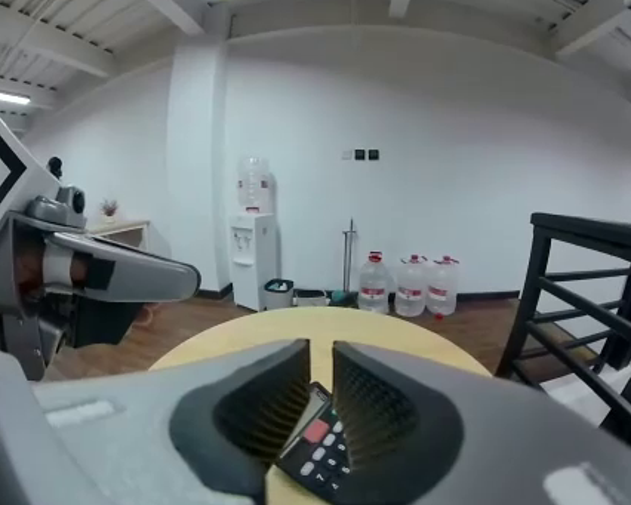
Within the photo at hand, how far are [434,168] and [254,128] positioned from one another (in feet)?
5.357

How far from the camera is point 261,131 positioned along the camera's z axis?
1792 mm

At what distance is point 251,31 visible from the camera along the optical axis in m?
1.500

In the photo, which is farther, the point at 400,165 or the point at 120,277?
the point at 400,165

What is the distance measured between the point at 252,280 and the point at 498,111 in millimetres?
2678

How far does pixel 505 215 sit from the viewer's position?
171.0cm

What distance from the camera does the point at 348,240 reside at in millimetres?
1947

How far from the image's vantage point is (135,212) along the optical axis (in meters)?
2.158

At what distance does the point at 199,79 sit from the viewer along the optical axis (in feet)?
5.076

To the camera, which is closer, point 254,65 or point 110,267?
point 110,267

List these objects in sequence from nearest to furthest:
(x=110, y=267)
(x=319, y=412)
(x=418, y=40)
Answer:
(x=110, y=267)
(x=319, y=412)
(x=418, y=40)

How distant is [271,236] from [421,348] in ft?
5.364

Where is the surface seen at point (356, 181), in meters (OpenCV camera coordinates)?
(0.347, -0.602, 1.822)

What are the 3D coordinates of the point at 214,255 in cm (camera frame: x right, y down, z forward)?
(-92.2, 3.6, 194.6)

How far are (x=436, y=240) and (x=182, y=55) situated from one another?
2.955 meters

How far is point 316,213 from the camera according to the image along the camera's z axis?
1.930 meters

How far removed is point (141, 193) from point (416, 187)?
2.836 metres

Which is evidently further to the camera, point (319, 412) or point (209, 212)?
point (209, 212)

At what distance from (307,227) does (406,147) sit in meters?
1.107

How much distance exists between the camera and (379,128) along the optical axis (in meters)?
1.679

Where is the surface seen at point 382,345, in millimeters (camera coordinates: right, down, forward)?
(134, 188, 426)

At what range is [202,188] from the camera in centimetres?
180.3

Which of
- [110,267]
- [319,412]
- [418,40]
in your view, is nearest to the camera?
[110,267]
